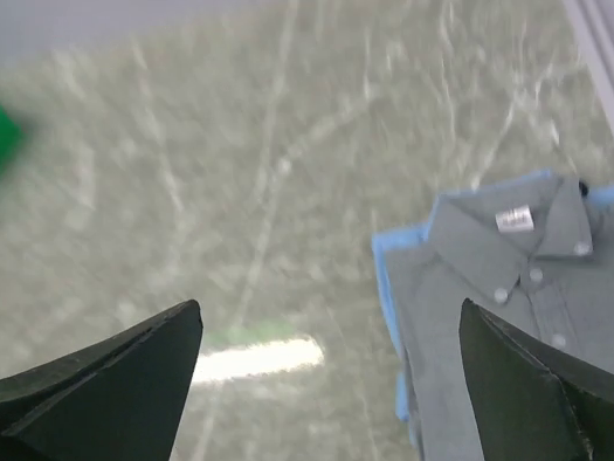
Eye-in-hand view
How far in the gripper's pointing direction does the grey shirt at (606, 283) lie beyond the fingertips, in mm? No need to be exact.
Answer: 162
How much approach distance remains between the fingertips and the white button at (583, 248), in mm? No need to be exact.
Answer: 174
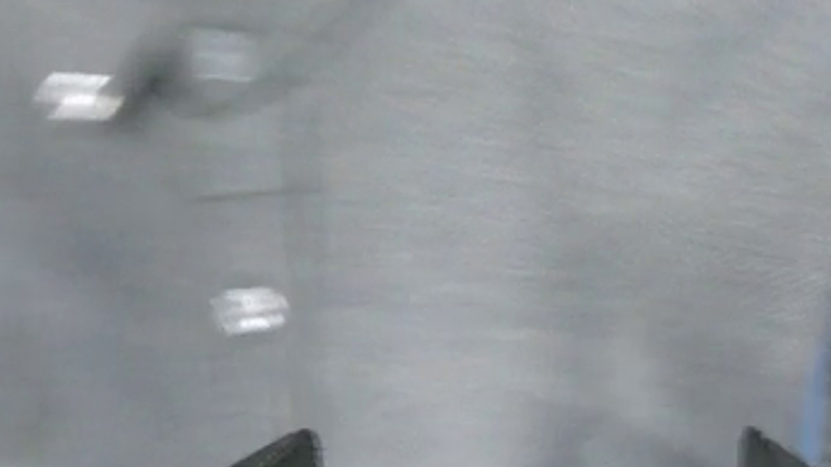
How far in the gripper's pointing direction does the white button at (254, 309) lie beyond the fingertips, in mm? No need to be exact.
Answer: 80
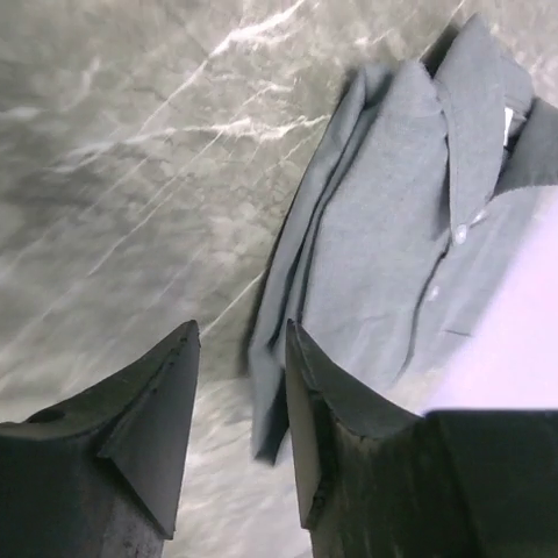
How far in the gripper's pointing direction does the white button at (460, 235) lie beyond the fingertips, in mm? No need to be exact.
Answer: 111
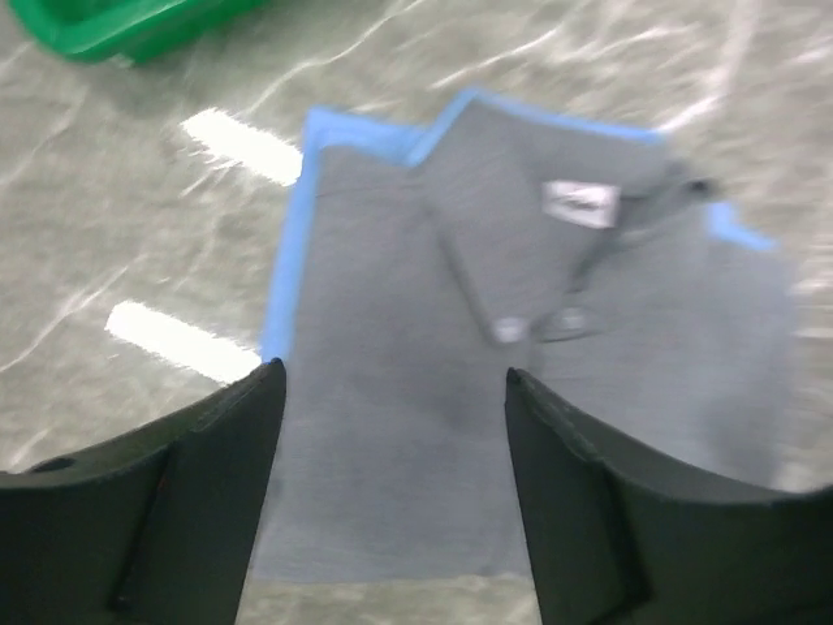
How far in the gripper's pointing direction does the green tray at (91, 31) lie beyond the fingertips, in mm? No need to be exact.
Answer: 132
